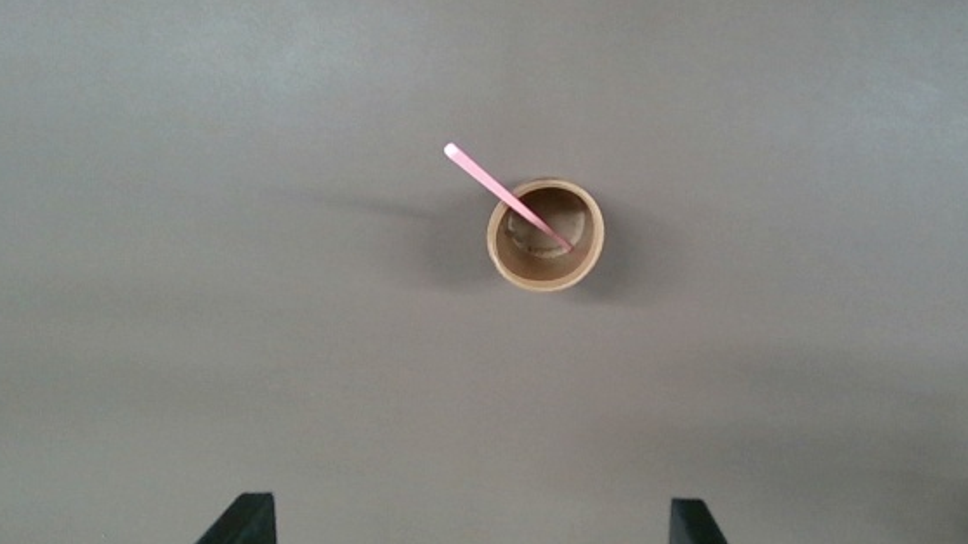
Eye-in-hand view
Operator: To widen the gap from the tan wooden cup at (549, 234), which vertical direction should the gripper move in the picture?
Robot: Down.
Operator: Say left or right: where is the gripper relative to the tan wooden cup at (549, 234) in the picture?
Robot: Left.
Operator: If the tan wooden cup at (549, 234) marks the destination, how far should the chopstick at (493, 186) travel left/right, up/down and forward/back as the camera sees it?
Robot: Right by 3.9 cm, down by 2.5 cm, forward by 10.6 cm.
